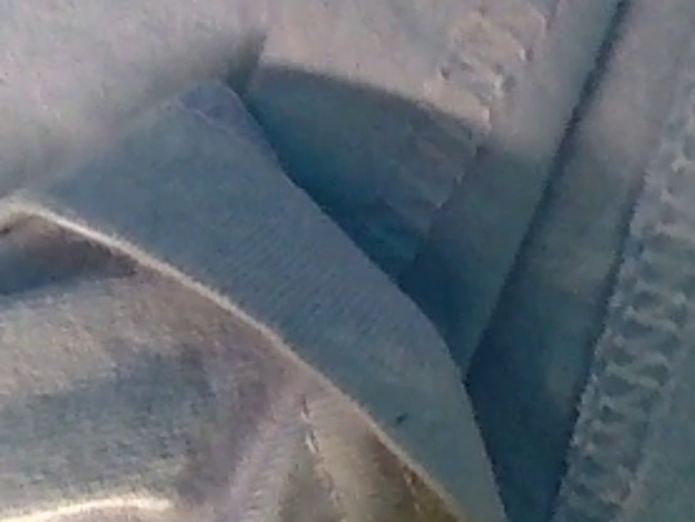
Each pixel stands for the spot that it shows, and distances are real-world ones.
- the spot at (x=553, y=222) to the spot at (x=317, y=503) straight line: 3.4 centimeters
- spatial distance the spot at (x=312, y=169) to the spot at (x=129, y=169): 1.6 centimeters
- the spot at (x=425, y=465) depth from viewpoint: 7.9 centimeters
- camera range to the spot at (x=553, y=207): 8.6 centimeters
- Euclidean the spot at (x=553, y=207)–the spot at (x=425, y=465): 2.5 centimeters
